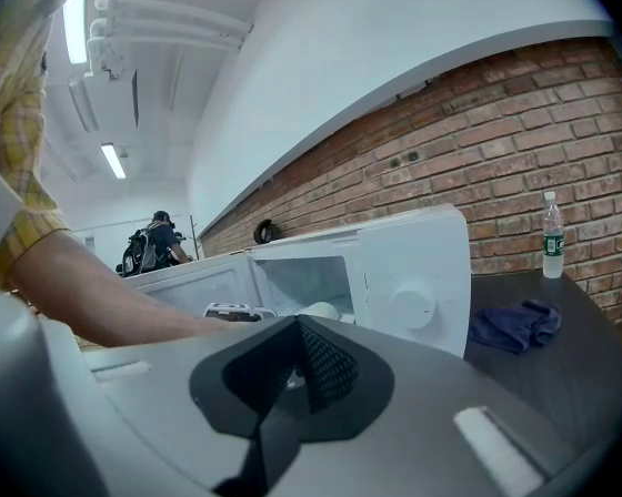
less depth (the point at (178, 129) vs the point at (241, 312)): point at (241, 312)
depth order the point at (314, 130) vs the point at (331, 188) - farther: point at (331, 188)
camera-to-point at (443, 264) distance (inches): 4.4
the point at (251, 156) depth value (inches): 39.0
